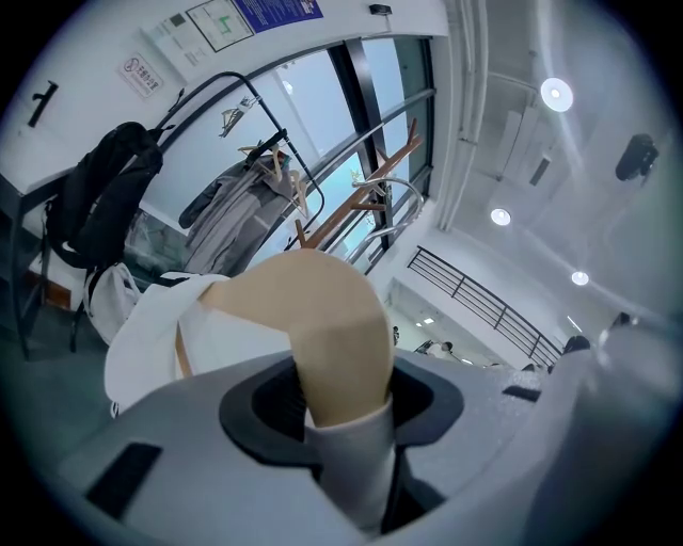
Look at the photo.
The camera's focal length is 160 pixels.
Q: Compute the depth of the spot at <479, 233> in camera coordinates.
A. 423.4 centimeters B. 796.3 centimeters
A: A.
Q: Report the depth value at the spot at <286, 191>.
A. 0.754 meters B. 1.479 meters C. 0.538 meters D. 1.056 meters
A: A.
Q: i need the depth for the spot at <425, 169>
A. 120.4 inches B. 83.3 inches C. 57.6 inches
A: A.
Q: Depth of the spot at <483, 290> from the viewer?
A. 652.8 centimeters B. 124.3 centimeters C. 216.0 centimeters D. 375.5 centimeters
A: D.
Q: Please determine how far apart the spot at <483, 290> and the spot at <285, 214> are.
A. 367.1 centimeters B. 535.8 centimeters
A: B.
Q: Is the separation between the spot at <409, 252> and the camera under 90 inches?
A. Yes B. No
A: B.
